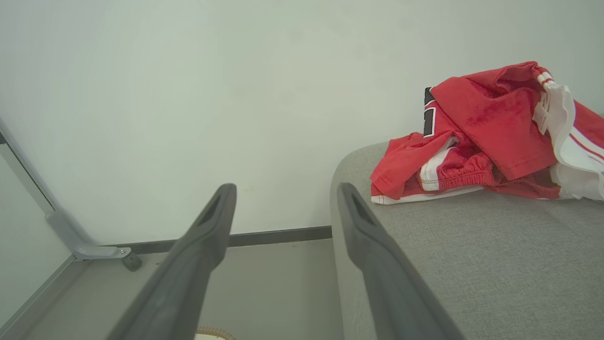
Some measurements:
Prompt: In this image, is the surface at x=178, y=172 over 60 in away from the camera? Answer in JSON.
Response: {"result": false}

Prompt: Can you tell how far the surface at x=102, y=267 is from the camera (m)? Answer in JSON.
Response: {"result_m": 0.831}

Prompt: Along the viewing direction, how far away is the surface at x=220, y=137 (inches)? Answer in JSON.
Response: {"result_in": 25.5}

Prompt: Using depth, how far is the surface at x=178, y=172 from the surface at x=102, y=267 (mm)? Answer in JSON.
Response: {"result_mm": 495}

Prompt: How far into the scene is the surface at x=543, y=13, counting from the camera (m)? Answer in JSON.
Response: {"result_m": 0.485}

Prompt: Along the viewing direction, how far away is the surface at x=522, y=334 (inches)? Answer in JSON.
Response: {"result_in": 7.9}

